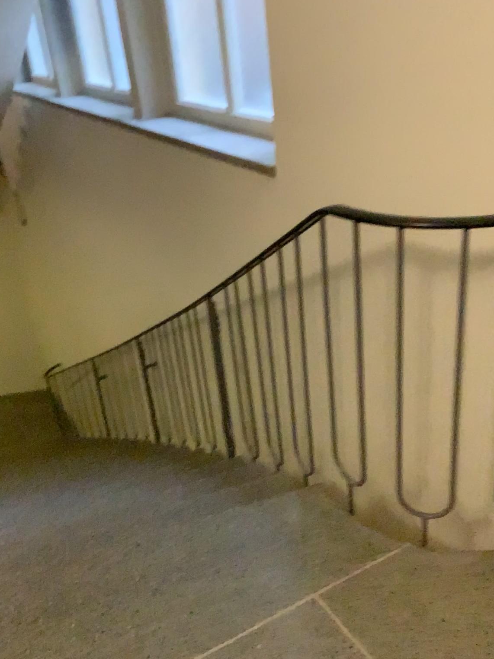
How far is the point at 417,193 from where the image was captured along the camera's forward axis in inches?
77.8

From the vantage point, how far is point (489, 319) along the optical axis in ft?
6.16

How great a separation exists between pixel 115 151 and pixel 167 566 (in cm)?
301

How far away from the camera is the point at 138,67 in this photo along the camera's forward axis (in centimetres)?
393

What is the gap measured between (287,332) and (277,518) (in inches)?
39.3

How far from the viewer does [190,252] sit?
3.66 metres

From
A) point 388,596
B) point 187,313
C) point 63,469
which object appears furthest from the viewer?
point 63,469

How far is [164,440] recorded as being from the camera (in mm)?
4513

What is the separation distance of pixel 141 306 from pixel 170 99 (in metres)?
1.31

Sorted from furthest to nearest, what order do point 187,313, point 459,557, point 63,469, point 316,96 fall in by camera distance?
point 63,469 → point 187,313 → point 316,96 → point 459,557

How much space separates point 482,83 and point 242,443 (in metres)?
2.30

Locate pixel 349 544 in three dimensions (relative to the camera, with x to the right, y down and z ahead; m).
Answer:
(0.28, 0.60, 1.93)

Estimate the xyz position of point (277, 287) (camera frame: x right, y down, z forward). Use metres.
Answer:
(0.11, -0.14, 2.39)

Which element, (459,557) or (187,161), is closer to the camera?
(459,557)

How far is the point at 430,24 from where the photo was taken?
5.80 feet

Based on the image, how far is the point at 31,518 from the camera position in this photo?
2959mm

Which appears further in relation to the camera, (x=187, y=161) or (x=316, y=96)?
(x=187, y=161)

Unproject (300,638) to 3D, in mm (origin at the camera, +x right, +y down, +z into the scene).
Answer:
(128, 737, 1648)

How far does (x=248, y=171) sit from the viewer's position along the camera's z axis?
9.54 ft

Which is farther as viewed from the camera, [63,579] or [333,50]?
[333,50]

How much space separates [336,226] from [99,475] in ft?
7.34

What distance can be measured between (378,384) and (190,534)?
80 cm

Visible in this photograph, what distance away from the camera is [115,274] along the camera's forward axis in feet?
15.6
